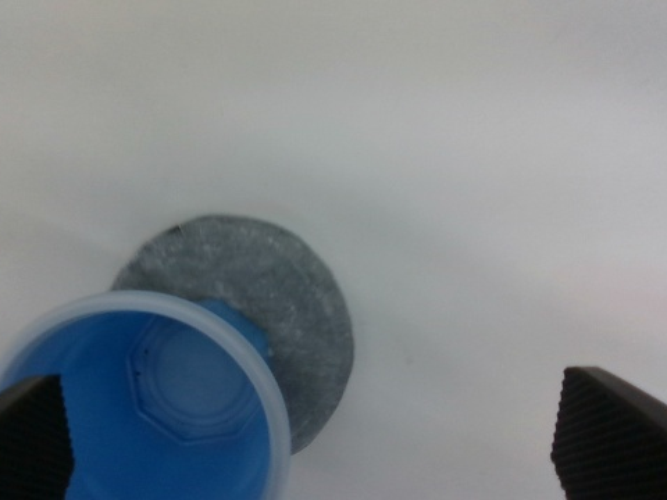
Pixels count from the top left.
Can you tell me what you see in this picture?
I see a blue plastic cup from above, standing partly over a flat grey disc on a white surface, with the dark tips of my gripper at the left and right edges.
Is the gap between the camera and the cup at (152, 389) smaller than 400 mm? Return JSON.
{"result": true}
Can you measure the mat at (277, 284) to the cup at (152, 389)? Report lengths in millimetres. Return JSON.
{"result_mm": 58}
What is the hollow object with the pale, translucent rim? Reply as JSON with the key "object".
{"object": "cup"}
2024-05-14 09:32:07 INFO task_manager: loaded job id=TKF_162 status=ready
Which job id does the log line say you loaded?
The job id in the log line is TKF_162.
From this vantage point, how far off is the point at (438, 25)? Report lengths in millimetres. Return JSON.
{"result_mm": 212}
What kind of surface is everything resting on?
Everything rests on a plain, smooth white surface.
